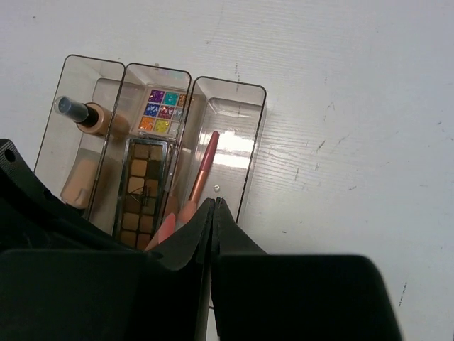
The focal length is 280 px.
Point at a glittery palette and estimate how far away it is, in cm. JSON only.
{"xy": [159, 118], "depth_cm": 33.8}
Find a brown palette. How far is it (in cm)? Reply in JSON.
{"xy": [142, 177], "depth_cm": 32.2}
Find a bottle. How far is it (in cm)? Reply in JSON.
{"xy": [92, 117], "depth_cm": 30.4}
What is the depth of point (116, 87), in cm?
37.0
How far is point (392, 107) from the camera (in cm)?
31.9
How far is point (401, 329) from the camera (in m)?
0.298
